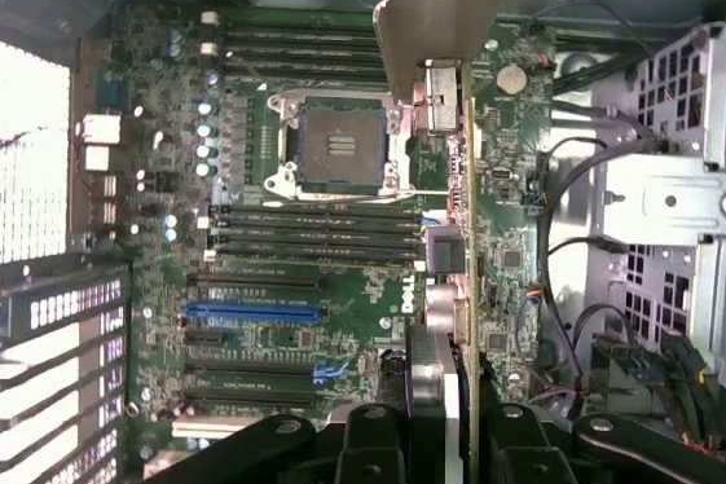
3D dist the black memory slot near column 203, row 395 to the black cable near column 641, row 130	350 mm
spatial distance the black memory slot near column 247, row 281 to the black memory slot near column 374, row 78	164 mm
